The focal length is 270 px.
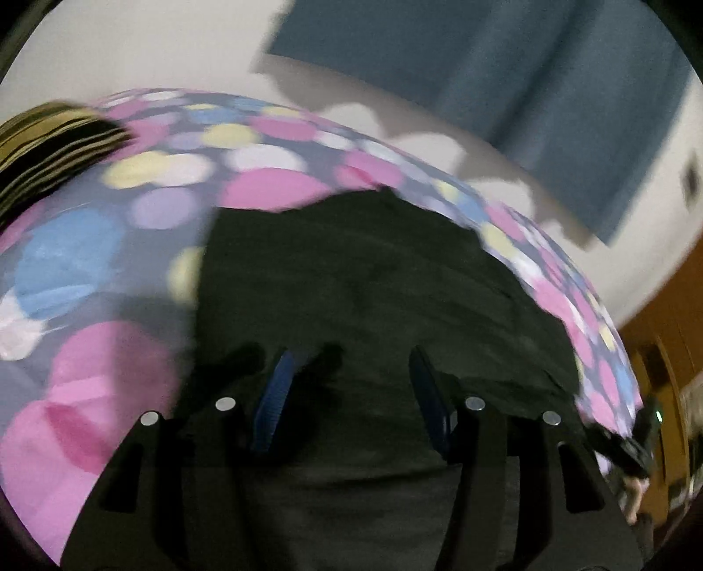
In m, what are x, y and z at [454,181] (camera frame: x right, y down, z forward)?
(0.262, -0.263, 0.624)

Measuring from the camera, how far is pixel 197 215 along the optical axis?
9.79 inches

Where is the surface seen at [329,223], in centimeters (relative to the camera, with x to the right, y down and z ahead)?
(-2.5, -6.5, 28.6)

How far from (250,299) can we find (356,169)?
1.159 ft

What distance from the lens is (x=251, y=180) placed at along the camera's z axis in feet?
1.065

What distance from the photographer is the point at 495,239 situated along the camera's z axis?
526 millimetres

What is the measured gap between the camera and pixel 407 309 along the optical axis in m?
0.241

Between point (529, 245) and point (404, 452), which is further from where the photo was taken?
point (529, 245)

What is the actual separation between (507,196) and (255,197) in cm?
87.7

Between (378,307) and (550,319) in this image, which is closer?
(378,307)

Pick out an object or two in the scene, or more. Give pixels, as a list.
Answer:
- wooden door (667, 341)
- yellow-and-black striped garment (48, 149)

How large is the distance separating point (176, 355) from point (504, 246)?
0.605 metres

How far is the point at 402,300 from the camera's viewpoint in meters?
0.246

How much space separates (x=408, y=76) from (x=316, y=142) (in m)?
0.304

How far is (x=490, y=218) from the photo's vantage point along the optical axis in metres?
0.582

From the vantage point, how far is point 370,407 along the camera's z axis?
0.166m

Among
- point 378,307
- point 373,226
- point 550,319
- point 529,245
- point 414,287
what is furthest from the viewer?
point 529,245

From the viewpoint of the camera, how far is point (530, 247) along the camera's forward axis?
0.597m
